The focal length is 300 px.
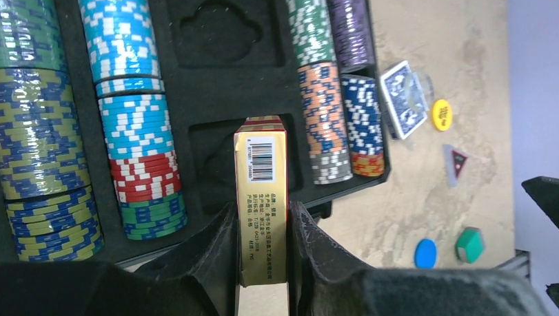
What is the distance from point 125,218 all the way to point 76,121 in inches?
2.53

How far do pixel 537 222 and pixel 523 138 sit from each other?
0.178 m

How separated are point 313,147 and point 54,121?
18.4 centimetres

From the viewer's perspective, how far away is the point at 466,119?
51.1cm

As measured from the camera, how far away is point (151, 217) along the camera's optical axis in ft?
0.596

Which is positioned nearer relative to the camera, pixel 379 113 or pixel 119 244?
pixel 119 244

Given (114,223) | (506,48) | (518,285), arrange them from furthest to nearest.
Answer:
(506,48), (114,223), (518,285)

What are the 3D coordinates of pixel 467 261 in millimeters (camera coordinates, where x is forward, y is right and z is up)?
(480, 311, -172)

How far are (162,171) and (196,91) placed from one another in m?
0.063

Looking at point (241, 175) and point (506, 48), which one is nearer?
point (241, 175)

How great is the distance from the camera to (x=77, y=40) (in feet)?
0.578

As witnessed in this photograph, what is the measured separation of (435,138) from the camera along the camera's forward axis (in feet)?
1.507

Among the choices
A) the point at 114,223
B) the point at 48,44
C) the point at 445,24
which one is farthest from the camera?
the point at 445,24

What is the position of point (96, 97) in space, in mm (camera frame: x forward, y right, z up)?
(181, -112, 37)

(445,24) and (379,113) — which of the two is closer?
(379,113)

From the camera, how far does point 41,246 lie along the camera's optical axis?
155 millimetres

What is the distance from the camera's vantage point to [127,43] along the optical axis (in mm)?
176

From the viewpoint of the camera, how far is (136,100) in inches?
6.96

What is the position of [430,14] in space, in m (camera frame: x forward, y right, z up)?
(0.457, 0.237, 0.225)

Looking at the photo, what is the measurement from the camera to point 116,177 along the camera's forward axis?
181 mm

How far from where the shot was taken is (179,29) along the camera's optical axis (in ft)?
0.708

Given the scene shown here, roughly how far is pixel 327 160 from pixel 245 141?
157 millimetres

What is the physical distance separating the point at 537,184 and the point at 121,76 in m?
0.272
